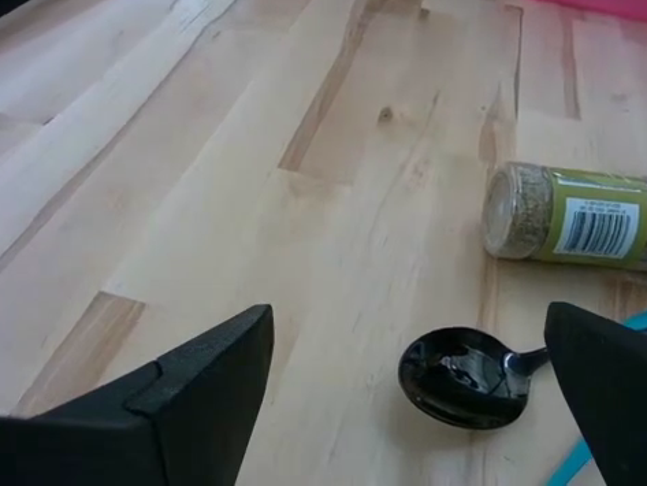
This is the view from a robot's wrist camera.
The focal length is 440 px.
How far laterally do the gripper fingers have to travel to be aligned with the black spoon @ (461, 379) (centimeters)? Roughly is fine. For the black spoon @ (461, 379): 2 centimeters to the right.
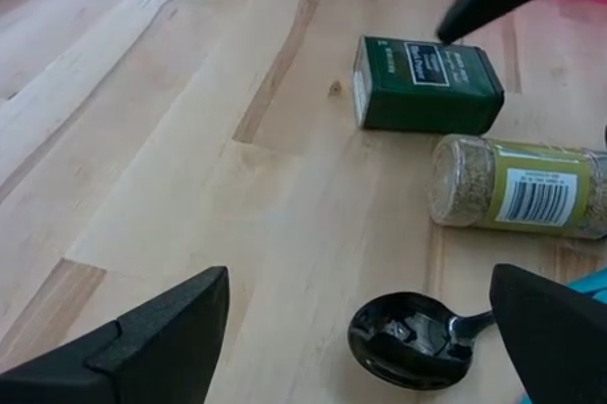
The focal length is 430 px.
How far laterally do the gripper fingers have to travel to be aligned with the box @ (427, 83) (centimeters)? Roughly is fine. For the box @ (427, 83): 5 centimeters to the right.
